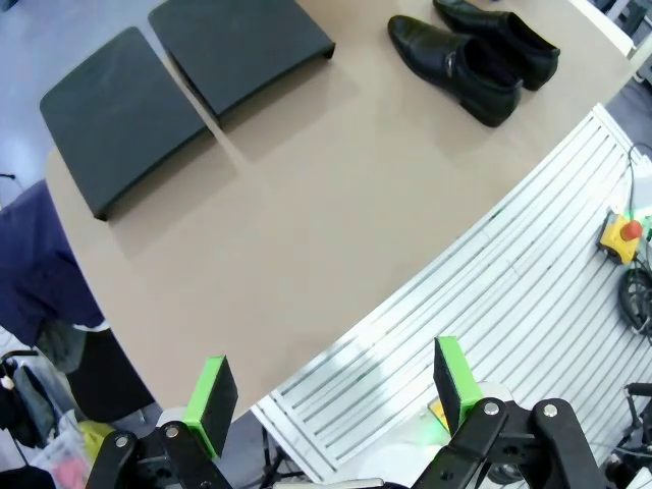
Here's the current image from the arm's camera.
Question: Is the spot at [229, 357] less than 40 inches from the camera? Return a boolean.
Answer: true

Question: Which is further into the scene, the spot at [587, 283] or the spot at [72, 463]?
Answer: the spot at [72, 463]

Question: How far away does the spot at [347, 302] sit from the point where this was shot? Roughly is fine. Say it as you would aloud.
Answer: twenty inches

Question: Could you check if the spot at [99, 99] is closer to the camera than 30 inches? Return a boolean.
Answer: true

Question: Does the camera see the spot at [62, 145] at a greater distance than the spot at [69, 284]? Return a boolean.
Answer: false

Question: Tell me the distance between the spot at [99, 99] and the spot at [229, 357]. Roughly is fine. Say it as you would aloud.
Answer: seventeen inches

Question: Measure the spot at [347, 302] to the spot at [62, 145], straight line. Roughly is fine. Say it as you would aloud.
Answer: twenty inches

